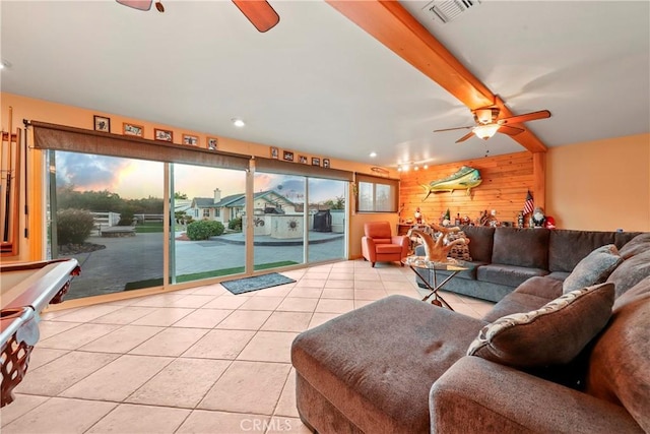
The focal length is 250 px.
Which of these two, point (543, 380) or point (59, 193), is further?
point (59, 193)

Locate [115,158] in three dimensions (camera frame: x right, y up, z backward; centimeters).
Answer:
(-262, 73, -306)

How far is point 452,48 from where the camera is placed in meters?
1.79

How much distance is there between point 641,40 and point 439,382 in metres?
2.64

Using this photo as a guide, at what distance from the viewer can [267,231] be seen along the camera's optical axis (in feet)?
16.0

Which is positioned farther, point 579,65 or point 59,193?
point 59,193

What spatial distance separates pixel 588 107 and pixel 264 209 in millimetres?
4531

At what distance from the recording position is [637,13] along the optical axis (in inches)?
57.1

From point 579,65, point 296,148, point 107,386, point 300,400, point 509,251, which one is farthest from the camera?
point 296,148

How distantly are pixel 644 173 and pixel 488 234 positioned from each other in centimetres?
256

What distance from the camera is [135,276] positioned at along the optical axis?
3273 millimetres

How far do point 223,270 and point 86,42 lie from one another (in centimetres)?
349

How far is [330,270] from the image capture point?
4.57 m

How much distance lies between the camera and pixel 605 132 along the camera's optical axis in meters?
3.58

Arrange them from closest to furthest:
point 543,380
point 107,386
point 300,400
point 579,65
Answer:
point 543,380 < point 300,400 < point 107,386 < point 579,65

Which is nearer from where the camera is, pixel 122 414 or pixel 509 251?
pixel 122 414

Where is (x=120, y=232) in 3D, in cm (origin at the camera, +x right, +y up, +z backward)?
(-269, -20, -323)

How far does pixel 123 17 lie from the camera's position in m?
1.48

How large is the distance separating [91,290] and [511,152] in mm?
7067

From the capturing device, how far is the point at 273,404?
143 centimetres

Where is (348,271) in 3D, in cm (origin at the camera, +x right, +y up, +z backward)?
(44, -101, -450)

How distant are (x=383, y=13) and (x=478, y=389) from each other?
1.75 m

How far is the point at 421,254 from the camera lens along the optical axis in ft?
11.5
